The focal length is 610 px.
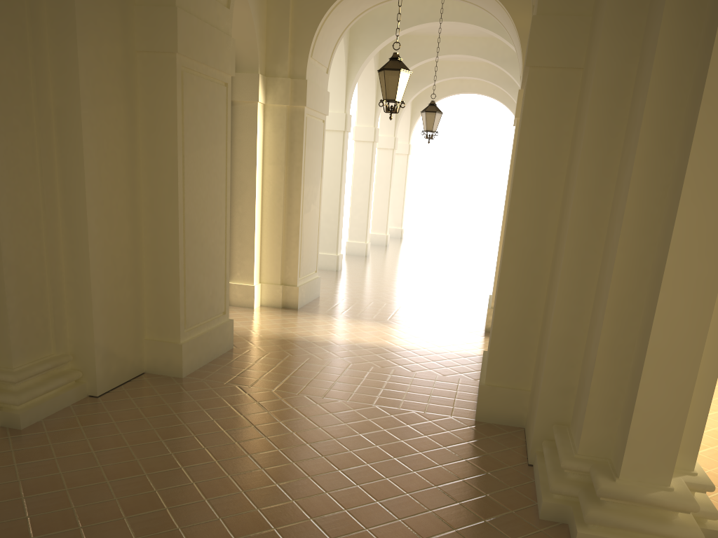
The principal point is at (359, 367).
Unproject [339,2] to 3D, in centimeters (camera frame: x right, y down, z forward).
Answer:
(-33, -609, 1025)

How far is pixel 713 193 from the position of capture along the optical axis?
3.86 meters

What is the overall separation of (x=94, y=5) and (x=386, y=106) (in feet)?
13.7

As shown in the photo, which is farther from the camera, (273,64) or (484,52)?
(484,52)

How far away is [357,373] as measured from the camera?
8085 mm

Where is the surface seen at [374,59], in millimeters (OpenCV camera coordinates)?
(463, -9017, 18020)

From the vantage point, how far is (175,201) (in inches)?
271

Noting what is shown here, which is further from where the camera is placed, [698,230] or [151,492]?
[151,492]

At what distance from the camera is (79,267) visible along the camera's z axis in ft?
20.5

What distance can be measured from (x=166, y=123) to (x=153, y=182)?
0.65m

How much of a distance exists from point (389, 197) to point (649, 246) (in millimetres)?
19849

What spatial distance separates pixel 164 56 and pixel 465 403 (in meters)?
5.03

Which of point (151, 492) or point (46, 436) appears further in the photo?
point (46, 436)

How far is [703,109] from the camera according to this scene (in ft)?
12.3

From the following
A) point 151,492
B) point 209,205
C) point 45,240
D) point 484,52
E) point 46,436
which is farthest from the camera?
point 484,52

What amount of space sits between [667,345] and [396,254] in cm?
1760

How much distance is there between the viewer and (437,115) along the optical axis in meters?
13.3

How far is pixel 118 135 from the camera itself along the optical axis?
6375 millimetres

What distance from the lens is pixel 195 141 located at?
7.08 metres

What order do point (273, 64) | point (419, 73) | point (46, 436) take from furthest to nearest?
point (419, 73), point (273, 64), point (46, 436)

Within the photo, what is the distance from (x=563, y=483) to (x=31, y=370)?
4.96m

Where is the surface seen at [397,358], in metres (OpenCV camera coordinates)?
(0.56, -0.12, 8.92)

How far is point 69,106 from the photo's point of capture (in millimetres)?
5789
